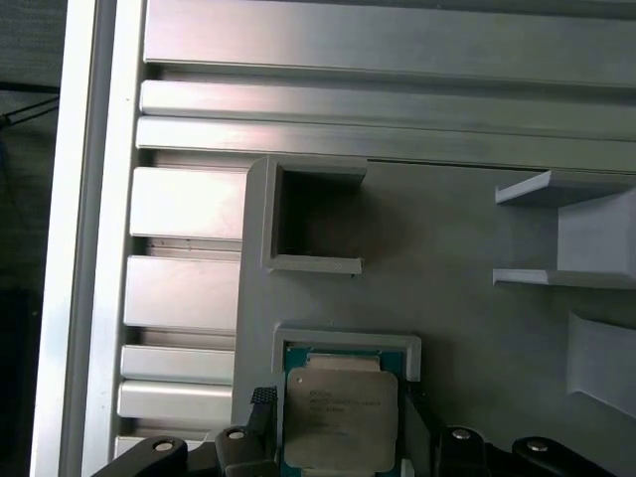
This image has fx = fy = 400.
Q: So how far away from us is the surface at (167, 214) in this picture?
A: approximately 6.9 in
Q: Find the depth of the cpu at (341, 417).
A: approximately 5.8 in
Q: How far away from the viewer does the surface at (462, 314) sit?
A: approximately 6.6 in
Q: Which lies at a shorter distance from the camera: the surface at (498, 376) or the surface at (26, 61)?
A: the surface at (498, 376)
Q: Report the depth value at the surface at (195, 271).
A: approximately 6.9 in
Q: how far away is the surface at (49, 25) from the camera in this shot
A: approximately 42.9 in
